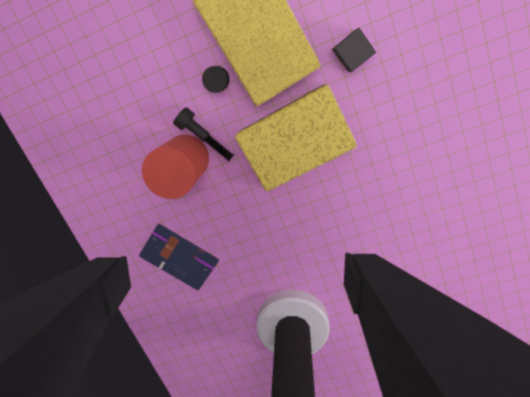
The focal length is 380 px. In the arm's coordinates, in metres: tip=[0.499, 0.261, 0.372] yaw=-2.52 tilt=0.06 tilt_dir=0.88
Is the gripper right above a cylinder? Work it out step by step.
Cylinder: at (175, 166)
Spot straight below the gripper: (274, 125)
Gap right in the picture ≈ -0.092 m
Gap up in the picture ≈ -0.032 m
Picture right, in the arm's axes = (cos(yaw), sin(yaw)) = (cos(-2.52), sin(-2.52)) = (-0.813, -0.582)
Picture up, in the arm's axes = (-sin(yaw), cos(yaw)) = (0.582, -0.813)
Move = gap right · picture right + gap up · picture up = -0.092 · (-0.813, -0.582) + (-0.032) · (0.582, -0.813) = (0.056, 0.080) m
Target = tip + move = (0.499, 0.261) + (0.056, 0.080) = (0.555, 0.341) m
Distance to move = √(0.056² + 0.080²) = 0.098 m
Lined up (within 0.02 m)? 0.098 ≥ 0.02, so no
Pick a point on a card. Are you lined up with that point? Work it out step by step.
Card: at (178, 257)
Spot straight below the gripper: (274, 125)
Gap right in the picture ≈ -0.120 m
Gap up in the picture ≈ -0.164 m
Picture right, in the arm's axes = (cos(yaw), sin(yaw)) = (cos(-2.52), sin(-2.52)) = (-0.813, -0.582)
Picture up, in the arm's axes = (-sin(yaw), cos(yaw)) = (0.582, -0.813)
Move = gap right · picture right + gap up · picture up = -0.120 · (-0.813, -0.582) + (-0.164) · (0.582, -0.813) = (0.002, 0.203) m
Target = tip + move = (0.499, 0.261) + (0.002, 0.203) = (0.501, 0.464) m
Distance to move = √(0.002² + 0.203²) = 0.203 m
Lined up (within 0.02 m)? 0.203 ≥ 0.02, so no
